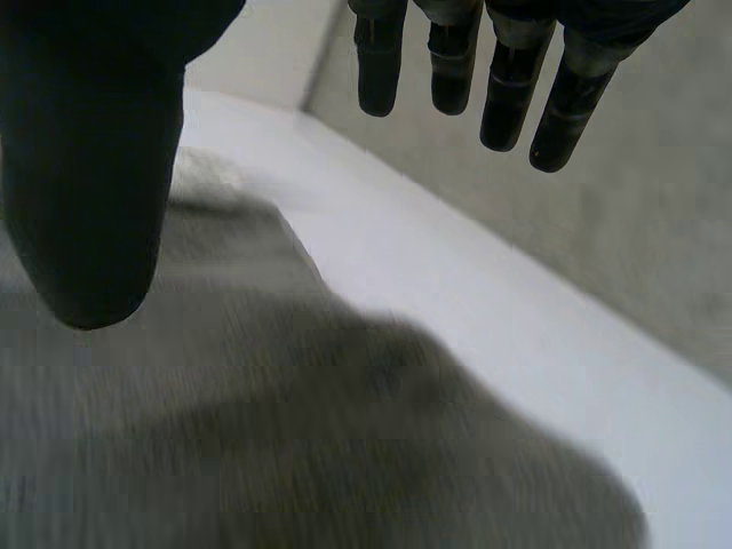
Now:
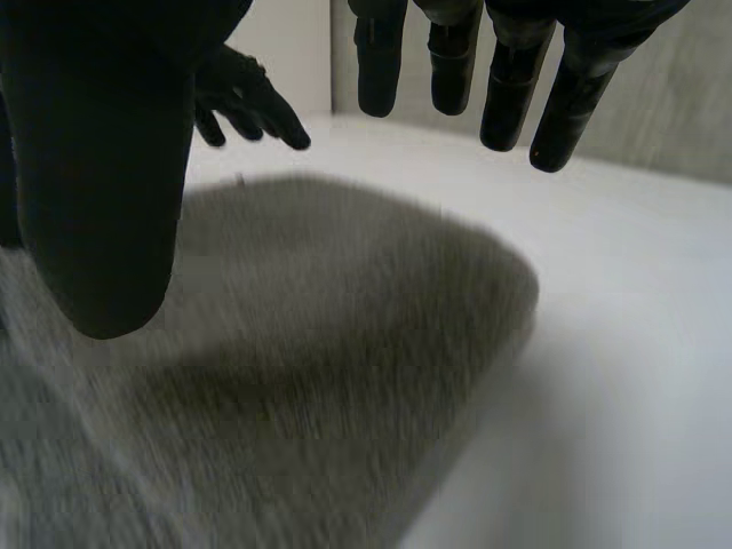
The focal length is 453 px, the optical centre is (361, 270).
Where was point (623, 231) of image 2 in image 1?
[502, 309]
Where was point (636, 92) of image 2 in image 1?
[556, 198]
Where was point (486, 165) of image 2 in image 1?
[417, 212]
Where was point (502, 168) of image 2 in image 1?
[429, 220]
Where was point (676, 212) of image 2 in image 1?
[550, 308]
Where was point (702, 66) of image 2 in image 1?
[608, 199]
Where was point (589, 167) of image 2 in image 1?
[500, 246]
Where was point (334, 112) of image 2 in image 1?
[306, 111]
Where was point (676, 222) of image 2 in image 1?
[546, 316]
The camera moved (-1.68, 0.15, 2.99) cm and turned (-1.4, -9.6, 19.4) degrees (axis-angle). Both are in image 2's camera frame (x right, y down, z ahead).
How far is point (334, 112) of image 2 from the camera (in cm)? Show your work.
In image 1: (306, 111)
Lens distortion: small
With the camera's turn undone = (306, 111) rotated by (1.4, 9.6, -19.4) degrees = (329, 116)
Shift in x = 329 - 334 = -5 px, too small to triangulate
Estimated depth ≈ 92.1 cm
